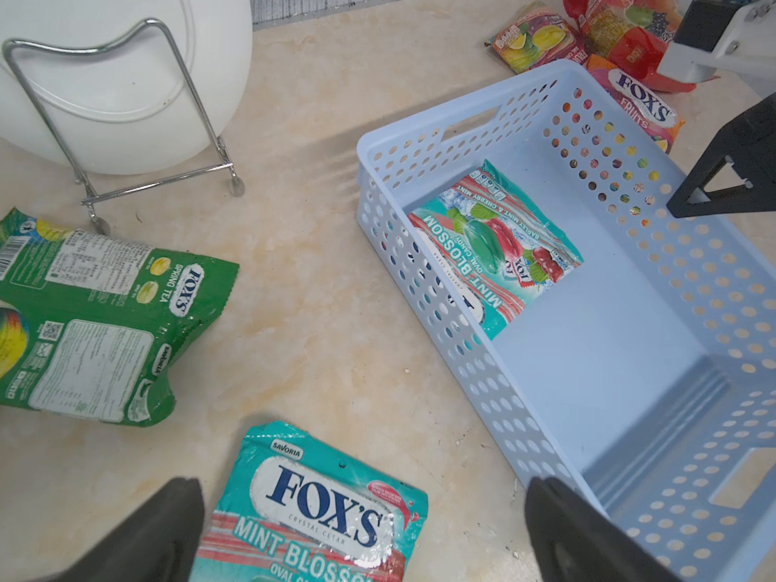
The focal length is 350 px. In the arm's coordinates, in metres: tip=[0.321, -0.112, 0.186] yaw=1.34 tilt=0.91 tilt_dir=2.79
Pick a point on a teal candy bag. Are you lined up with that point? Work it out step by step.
Teal candy bag: pixel (315, 519)
Spot straight below the gripper: (320, 471)
Gap right in the picture ~ -0.002 m
Gap up in the picture ~ -0.026 m
Picture right, in the arm's axes = (cos(yaw), sin(yaw)) = (cos(1.34), sin(1.34)) = (0.229, 0.973)
Picture up, in the arm's axes = (-sin(yaw), cos(yaw)) = (-0.973, 0.229)
Move = gap right * picture right + gap up * picture up = -0.002 * (0.229, 0.973) + (-0.026) * (-0.973, 0.229) = (0.025, -0.008) m
Target = tip + move = (0.321, -0.112) + (0.025, -0.008) = (0.346, -0.120) m
Distance to move = sqrt(0.025**2 + (-0.008)**2) = 0.026 m
Lined up (within 0.02 m)? 0.026 >= 0.02, so no
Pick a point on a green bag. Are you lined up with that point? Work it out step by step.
Green bag: pixel (66, 317)
Spot straight below the gripper: (320, 471)
Gap right in the picture ~ -0.180 m
Gap up in the picture ~ 0.092 m
Picture right, in the arm's axes = (cos(yaw), sin(yaw)) = (cos(1.34), sin(1.34)) = (0.229, 0.973)
Picture up, in the arm's axes = (-sin(yaw), cos(yaw)) = (-0.973, 0.229)
Move = gap right * picture right + gap up * picture up = -0.180 * (0.229, 0.973) + 0.092 * (-0.973, 0.229) = (-0.131, -0.154) m
Target = tip + move = (0.321, -0.112) + (-0.131, -0.154) = (0.190, -0.266) m
Distance to move = sqrt((-0.131)**2 + (-0.154)**2) = 0.202 m
Lined up (within 0.02 m)? 0.202 >= 0.02, so no
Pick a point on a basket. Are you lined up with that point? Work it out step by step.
Basket: pixel (659, 388)
Spot straight below the gripper: (320, 471)
Gap right in the picture ~ 0.296 m
Gap up in the picture ~ 0.058 m
Picture right, in the arm's axes = (cos(yaw), sin(yaw)) = (cos(1.34), sin(1.34)) = (0.229, 0.973)
Picture up, in the arm's axes = (-sin(yaw), cos(yaw)) = (-0.973, 0.229)
Move = gap right * picture right + gap up * picture up = 0.296 * (0.229, 0.973) + 0.058 * (-0.973, 0.229) = (0.011, 0.301) m
Target = tip + move = (0.321, -0.112) + (0.011, 0.301) = (0.332, 0.189) m
Distance to move = sqrt(0.011**2 + 0.301**2) = 0.301 m
Lined up (within 0.02 m)? 0.301 >= 0.02, so no
